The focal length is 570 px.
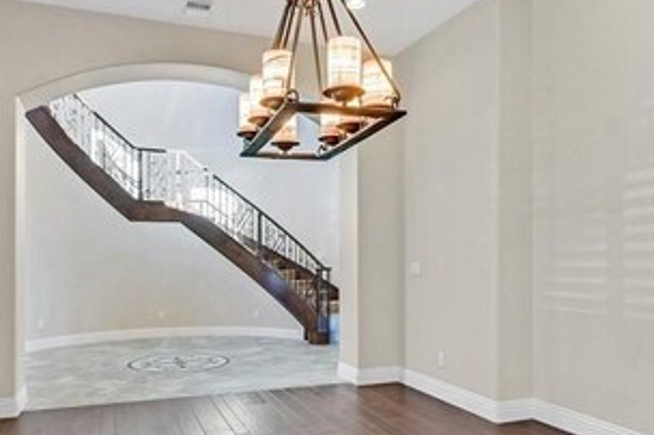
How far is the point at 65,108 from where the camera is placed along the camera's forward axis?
9109 mm

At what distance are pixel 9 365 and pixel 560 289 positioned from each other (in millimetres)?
4282

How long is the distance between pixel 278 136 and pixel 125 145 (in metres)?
7.50

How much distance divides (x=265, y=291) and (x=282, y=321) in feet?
2.00

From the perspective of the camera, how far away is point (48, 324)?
8216 millimetres

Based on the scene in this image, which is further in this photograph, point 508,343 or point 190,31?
point 190,31

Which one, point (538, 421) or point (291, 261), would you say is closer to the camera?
point (538, 421)

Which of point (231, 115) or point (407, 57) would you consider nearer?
point (407, 57)

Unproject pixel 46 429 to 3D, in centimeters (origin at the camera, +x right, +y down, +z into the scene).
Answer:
(-209, 158, 407)

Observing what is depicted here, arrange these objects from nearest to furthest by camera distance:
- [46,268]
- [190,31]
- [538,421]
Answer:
[538,421] → [190,31] → [46,268]

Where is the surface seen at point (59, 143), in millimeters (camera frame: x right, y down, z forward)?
(-3994, -1070, 8459)

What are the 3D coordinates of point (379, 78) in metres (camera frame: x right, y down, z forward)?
(0.27, -0.71, 3.06)

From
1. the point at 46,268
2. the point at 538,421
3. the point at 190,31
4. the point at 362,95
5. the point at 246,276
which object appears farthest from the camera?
the point at 246,276

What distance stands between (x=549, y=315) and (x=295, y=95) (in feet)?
9.01

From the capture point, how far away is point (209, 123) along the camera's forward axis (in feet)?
35.6

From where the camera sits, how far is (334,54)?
278 centimetres

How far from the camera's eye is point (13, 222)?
4503mm

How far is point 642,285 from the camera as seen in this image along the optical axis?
3566 mm

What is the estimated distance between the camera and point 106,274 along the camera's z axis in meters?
8.96

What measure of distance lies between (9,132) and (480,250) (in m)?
3.88

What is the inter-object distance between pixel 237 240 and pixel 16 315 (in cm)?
559

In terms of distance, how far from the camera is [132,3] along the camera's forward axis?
4.72m

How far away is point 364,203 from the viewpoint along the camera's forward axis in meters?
5.69
